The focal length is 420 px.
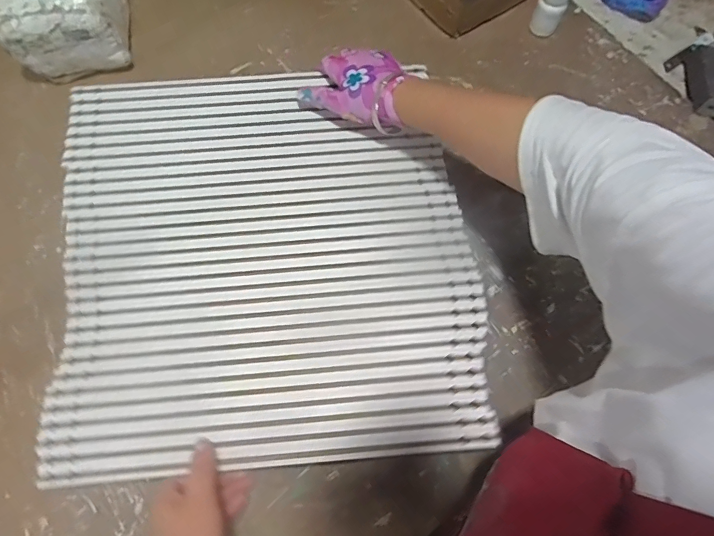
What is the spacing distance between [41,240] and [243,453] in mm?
361

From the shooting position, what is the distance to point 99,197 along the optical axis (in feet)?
1.588

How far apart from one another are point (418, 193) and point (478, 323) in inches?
6.36

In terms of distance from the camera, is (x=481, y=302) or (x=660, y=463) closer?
(x=660, y=463)

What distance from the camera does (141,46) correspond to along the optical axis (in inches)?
23.86

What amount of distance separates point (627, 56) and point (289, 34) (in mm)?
472

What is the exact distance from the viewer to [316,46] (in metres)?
0.604

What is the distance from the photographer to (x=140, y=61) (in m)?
0.597

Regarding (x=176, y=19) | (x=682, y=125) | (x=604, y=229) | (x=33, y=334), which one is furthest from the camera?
(x=176, y=19)

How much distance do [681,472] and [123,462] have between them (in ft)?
1.419

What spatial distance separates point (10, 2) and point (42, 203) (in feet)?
0.718

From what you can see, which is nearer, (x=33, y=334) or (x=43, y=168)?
(x=33, y=334)

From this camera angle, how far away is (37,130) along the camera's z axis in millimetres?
563

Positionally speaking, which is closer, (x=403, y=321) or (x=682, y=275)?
(x=682, y=275)

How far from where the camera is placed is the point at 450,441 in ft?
1.272

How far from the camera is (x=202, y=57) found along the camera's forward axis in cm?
60.7

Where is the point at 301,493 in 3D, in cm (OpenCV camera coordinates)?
(-5.5, 22.9, 41.4)

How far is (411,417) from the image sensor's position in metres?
0.397

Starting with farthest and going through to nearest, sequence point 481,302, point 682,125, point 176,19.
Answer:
point 176,19, point 682,125, point 481,302

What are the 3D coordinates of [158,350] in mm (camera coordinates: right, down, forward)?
(-201, 85, 429)

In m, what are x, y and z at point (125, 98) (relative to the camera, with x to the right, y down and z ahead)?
(-0.278, -0.204, 0.522)

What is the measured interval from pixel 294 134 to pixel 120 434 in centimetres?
37.1

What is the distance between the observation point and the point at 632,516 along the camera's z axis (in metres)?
0.182
